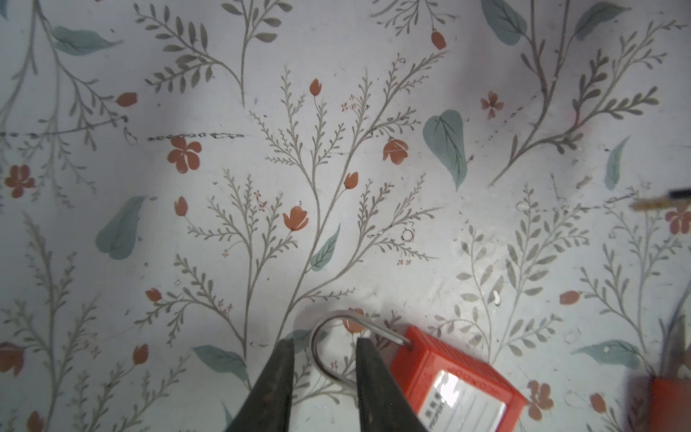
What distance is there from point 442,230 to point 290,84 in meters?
0.097

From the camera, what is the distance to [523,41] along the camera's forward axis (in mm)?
114

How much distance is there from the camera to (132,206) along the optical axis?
0.383ft

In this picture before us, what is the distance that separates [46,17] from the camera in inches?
4.57

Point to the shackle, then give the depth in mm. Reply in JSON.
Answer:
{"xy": [315, 337], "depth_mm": 116}

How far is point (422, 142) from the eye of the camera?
115mm

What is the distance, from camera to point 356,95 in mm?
115

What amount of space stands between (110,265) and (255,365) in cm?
8.3

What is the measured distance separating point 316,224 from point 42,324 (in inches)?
5.56

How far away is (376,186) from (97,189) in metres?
0.134

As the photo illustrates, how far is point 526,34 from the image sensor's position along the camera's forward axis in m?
0.114

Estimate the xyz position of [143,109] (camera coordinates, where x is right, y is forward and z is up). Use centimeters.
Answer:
(-8.7, 11.6, 4.6)

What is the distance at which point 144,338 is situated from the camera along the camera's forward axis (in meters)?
0.117

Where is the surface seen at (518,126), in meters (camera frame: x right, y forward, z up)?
(0.092, 0.114, 0.038)

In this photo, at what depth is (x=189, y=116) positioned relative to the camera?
11.6 cm
